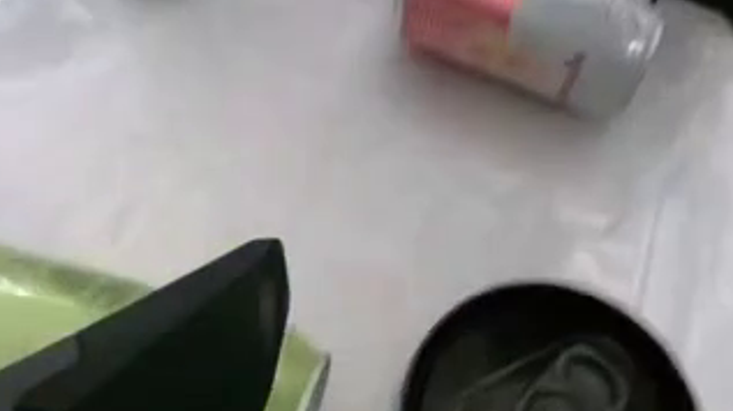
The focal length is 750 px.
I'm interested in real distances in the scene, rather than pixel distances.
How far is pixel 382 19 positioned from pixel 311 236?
0.462ft

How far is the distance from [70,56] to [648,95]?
0.965ft

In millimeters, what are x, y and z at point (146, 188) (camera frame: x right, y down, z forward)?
(-92, -8, 338)

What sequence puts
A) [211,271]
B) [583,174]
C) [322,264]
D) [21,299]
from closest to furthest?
[211,271] → [21,299] → [322,264] → [583,174]

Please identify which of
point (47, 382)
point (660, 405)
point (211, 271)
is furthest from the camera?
point (660, 405)

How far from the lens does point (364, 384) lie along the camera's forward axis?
297 millimetres

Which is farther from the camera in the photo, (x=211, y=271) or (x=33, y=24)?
(x=33, y=24)

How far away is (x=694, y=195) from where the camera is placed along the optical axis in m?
0.357

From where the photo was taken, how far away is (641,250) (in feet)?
1.107

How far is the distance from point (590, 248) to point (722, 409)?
0.088 meters

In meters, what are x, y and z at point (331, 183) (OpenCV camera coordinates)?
(-0.014, -0.010, 0.346)

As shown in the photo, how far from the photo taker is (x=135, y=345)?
0.076 m

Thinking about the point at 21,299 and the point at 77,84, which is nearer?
the point at 21,299

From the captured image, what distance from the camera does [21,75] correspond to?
0.367 metres

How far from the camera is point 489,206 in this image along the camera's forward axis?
345 millimetres

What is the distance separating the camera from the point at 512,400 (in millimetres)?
131

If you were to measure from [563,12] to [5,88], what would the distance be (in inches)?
10.06

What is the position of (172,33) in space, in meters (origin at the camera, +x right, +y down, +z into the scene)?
(-0.096, -0.087, 0.389)

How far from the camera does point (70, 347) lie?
0.251ft

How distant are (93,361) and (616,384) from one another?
9.2 centimetres

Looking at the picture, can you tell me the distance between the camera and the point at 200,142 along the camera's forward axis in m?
0.354

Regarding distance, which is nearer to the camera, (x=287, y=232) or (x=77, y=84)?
(x=287, y=232)

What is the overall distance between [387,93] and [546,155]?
0.086m
